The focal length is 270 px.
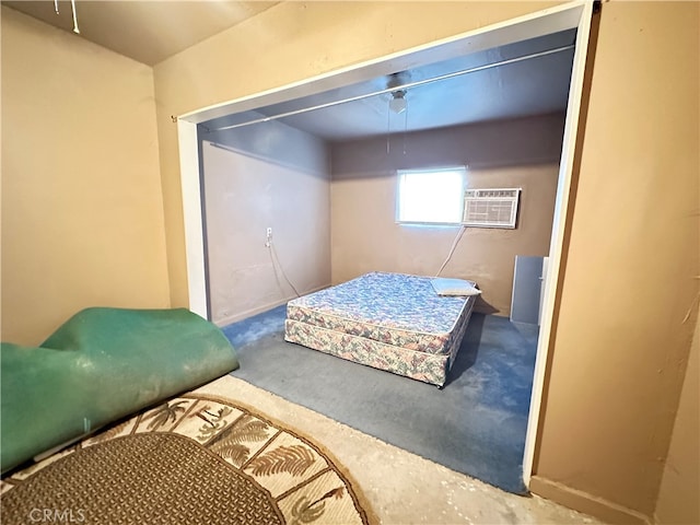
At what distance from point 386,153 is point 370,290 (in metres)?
2.14

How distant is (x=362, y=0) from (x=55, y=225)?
8.08ft

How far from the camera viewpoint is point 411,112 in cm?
302

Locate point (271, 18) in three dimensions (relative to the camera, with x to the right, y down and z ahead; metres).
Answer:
(-0.46, -1.45, 1.60)

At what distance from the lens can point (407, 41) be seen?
4.09 feet

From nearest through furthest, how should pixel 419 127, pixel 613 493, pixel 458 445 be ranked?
pixel 613 493 → pixel 458 445 → pixel 419 127

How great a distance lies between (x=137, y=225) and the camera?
7.63 feet

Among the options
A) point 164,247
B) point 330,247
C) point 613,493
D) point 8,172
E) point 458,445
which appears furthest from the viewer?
point 330,247

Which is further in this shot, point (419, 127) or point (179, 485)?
point (419, 127)

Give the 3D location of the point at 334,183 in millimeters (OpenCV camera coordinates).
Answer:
(-263, -1314, 4457)

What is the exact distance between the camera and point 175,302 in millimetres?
2555

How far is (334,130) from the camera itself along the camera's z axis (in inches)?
146

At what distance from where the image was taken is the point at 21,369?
136 cm

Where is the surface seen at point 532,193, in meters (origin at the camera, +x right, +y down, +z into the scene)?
(2.17, -0.83, 3.21)

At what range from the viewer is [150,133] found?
2326 millimetres

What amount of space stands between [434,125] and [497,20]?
255cm

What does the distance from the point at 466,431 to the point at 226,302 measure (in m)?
2.61

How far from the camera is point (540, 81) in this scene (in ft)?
7.45

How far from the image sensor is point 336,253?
4621mm

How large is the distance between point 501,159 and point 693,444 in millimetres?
3169

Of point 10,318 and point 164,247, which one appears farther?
point 164,247

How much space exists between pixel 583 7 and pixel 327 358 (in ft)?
8.00

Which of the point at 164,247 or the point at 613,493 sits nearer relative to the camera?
the point at 613,493
